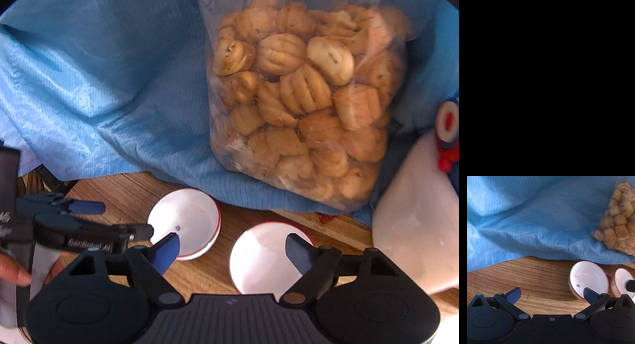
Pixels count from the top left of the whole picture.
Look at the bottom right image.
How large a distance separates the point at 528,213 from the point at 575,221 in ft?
0.347

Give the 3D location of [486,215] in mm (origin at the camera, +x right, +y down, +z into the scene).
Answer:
(-124, -88, 142)

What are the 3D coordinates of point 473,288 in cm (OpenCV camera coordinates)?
(-17.6, 6.2, 15.9)

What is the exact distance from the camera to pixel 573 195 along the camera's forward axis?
0.165 metres

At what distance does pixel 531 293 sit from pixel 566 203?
203 mm

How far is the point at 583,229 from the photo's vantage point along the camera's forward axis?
0.694 ft

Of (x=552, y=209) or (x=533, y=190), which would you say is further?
(x=552, y=209)

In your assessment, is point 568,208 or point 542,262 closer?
point 568,208

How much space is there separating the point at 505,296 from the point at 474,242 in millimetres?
169

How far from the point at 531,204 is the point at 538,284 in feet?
0.537

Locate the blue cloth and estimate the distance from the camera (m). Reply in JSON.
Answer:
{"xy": [525, 221], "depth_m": 0.194}

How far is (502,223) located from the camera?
17.3 cm

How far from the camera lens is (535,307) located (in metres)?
0.169

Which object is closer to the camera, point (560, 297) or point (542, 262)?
point (560, 297)

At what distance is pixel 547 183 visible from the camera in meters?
0.121

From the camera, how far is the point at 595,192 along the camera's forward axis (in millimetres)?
153

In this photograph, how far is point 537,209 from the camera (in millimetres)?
177

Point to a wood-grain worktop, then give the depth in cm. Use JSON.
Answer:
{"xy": [538, 279], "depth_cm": 20.5}

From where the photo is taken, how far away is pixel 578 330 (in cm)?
4.4
